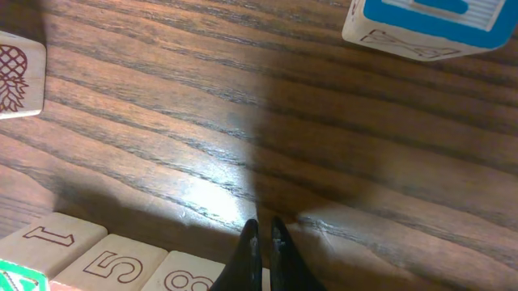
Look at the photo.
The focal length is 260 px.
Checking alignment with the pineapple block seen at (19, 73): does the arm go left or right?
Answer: The pineapple block seen at (19, 73) lies to the gripper's left.
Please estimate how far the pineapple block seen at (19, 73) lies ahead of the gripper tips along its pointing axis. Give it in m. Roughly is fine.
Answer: Counting only the direction the gripper points, the pineapple block seen at (19, 73) is ahead of the jaw tips by 0.03 metres.
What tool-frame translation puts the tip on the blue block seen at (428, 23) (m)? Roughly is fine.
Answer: I can touch the blue block seen at (428, 23) with my fingertips by moving 0.04 metres to the right, 0.07 metres up and 0.01 metres back.
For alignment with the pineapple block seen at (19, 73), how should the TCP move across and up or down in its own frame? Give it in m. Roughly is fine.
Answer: The alignment correction needed for the pineapple block seen at (19, 73) in the end effector's frame is 0.09 metres to the left and 0.05 metres up.
